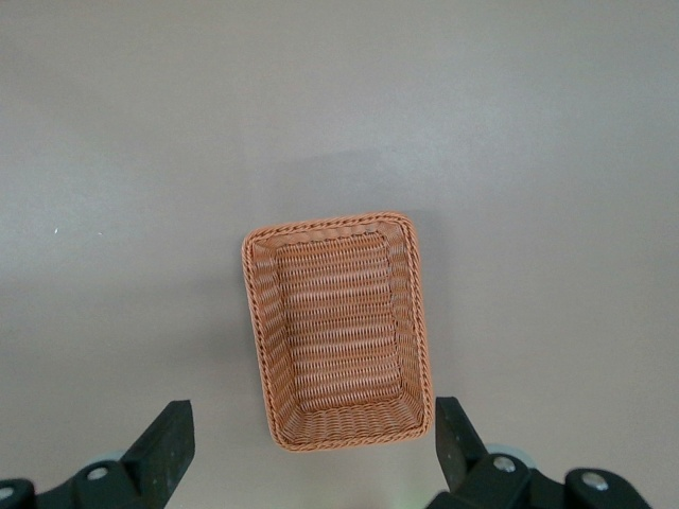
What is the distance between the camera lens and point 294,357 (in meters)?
0.651

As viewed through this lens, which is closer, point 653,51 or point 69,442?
point 653,51

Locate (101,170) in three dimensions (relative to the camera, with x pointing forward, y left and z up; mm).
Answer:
(618, 366, 131)

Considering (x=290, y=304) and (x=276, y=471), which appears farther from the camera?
(x=276, y=471)

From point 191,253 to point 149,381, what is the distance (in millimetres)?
225

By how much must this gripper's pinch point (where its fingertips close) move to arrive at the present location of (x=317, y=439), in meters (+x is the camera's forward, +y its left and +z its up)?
(0.450, 0.026, -0.216)

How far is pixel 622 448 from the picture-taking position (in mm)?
664

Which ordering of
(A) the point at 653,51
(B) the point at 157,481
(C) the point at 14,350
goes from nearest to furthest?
(B) the point at 157,481, (A) the point at 653,51, (C) the point at 14,350

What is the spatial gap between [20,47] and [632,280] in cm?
97.7

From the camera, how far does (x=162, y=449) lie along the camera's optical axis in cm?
12.3

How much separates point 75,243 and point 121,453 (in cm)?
35.8

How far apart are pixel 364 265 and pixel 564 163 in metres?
0.332

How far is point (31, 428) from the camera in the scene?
0.682 metres

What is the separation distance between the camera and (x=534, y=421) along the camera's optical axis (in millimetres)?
661

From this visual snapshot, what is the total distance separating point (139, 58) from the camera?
0.593 m

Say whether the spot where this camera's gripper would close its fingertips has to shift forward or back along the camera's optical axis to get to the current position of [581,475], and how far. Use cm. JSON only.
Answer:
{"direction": "back", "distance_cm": 6.6}

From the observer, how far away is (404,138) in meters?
0.602

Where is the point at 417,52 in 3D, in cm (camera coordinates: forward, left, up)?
(58.3, -10.8, 29.1)

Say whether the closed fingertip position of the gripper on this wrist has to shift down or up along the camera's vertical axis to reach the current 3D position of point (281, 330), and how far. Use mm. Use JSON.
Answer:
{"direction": "down", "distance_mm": 54}

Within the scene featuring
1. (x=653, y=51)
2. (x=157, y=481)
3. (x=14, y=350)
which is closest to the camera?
(x=157, y=481)

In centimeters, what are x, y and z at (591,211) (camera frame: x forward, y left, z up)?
(61.0, -37.3, 6.7)

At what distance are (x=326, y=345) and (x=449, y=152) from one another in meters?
0.348

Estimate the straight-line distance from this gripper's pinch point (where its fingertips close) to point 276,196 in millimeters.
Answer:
486

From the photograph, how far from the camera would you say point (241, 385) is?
0.663 meters

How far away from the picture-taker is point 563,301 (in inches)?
24.86

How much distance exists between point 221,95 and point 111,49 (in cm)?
17.2

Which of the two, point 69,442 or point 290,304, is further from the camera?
point 69,442
